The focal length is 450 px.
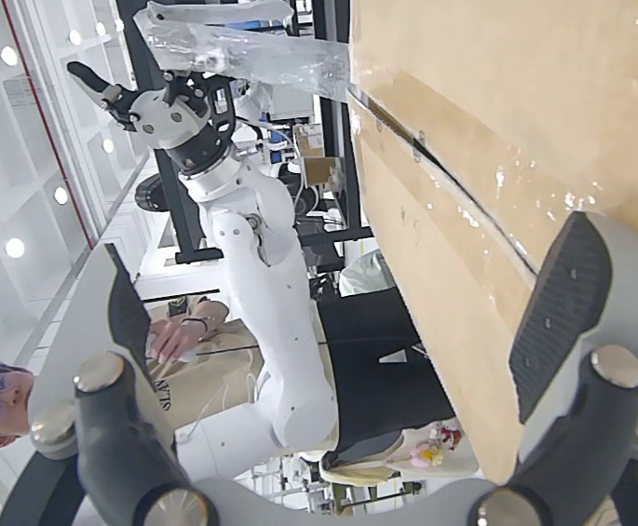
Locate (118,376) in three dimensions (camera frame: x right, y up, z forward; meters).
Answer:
(-0.034, -0.020, 0.085)

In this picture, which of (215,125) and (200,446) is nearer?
(215,125)

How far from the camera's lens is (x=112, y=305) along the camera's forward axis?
3.99 inches

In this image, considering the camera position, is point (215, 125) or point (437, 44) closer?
point (437, 44)

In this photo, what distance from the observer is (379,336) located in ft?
3.36

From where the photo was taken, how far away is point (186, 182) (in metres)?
0.50

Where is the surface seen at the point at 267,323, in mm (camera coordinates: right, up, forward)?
(-62, -77, 566)

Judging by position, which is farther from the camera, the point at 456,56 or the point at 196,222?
the point at 196,222

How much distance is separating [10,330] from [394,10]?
5245mm

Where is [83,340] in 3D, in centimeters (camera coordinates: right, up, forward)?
(-4.6, -1.5, 9.5)

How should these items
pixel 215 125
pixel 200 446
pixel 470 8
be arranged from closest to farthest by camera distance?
pixel 470 8
pixel 215 125
pixel 200 446

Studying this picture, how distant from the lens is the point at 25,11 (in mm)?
4827

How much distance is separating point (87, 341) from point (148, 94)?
1.410ft

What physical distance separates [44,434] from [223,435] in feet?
1.90

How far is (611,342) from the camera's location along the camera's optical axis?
0.07 m

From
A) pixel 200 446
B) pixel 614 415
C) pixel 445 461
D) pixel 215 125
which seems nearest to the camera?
pixel 614 415

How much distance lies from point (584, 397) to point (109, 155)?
6560mm

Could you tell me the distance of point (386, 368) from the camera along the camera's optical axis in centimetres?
100.4

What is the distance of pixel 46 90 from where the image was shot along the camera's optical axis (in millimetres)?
5175

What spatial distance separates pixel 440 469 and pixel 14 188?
5.16 meters

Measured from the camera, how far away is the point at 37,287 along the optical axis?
5007mm

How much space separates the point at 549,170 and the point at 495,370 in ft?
0.28

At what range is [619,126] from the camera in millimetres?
86
